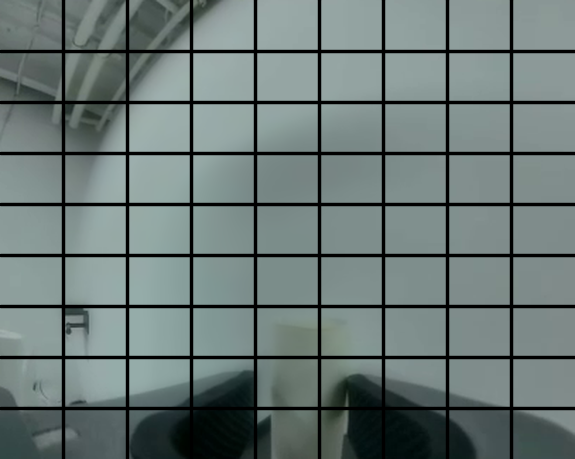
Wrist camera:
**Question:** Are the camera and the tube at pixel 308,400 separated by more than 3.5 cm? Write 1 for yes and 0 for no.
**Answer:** 1

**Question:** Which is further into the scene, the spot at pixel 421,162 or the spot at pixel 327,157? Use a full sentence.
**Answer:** Of the two, the spot at pixel 421,162 and the spot at pixel 327,157, the farther is the spot at pixel 327,157.

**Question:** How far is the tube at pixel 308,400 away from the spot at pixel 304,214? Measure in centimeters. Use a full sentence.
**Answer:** The actual distance between the tube at pixel 308,400 and the spot at pixel 304,214 is close to 14.4 cm.

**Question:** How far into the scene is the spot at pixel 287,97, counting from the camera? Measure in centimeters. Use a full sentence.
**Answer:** Along the camera's viewing axis, the spot at pixel 287,97 is 24.9 cm out.

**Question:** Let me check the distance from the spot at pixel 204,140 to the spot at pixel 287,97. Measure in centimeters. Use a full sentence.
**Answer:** The real-world distance between the spot at pixel 204,140 and the spot at pixel 287,97 is approximately 15.2 cm.

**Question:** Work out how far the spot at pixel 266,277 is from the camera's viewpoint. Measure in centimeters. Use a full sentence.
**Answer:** Looking through the camera, the spot at pixel 266,277 is about 19.4 cm away.

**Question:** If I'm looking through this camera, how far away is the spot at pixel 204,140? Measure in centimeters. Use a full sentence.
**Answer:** The spot at pixel 204,140 has a depth from the camera of 32.6 cm.

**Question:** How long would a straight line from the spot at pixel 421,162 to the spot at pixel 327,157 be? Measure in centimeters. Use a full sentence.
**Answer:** The distance separating the spot at pixel 421,162 and the spot at pixel 327,157 is roughly 8.1 cm.

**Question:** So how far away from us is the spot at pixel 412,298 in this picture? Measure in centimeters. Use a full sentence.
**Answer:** In camera coordinates, the spot at pixel 412,298 has a depth of 12.5 cm.

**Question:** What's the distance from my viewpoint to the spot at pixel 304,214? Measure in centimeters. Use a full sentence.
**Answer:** Judging by eye, the spot at pixel 304,214 is 19.0 cm from the camera.

